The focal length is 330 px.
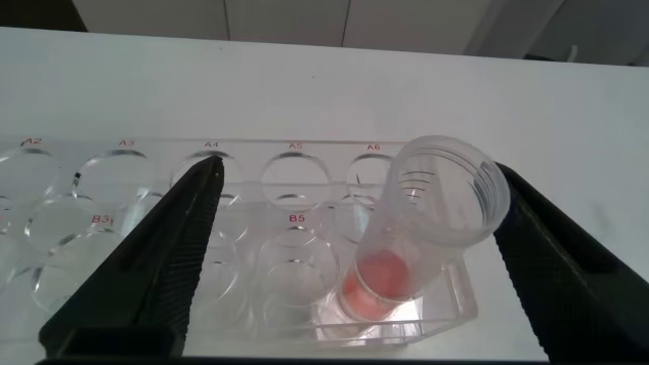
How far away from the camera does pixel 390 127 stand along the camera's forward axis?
10.25 inches

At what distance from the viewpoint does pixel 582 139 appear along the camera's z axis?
0.278 meters

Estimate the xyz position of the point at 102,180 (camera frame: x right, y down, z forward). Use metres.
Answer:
(-0.089, -0.001, 0.131)

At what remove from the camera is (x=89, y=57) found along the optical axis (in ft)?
0.863

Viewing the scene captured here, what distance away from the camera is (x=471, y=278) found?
0.661 feet

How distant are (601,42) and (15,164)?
1863 mm

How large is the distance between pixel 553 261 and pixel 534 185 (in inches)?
7.60

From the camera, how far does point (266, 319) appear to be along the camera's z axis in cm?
17.1

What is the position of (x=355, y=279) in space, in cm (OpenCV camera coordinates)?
(1.2, 3.6, 12.4)

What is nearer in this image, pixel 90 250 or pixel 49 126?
pixel 90 250

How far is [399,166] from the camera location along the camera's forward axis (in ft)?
0.294

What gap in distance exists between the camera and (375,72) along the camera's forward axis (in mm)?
292

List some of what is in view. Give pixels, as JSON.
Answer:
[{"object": "clear rack", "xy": [253, 265]}]

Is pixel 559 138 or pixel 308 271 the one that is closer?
pixel 308 271

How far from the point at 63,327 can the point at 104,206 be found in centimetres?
7.7

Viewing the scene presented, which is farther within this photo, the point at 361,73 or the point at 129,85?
the point at 361,73

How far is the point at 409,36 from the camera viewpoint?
96.8 cm

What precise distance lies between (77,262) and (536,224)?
5.83 inches
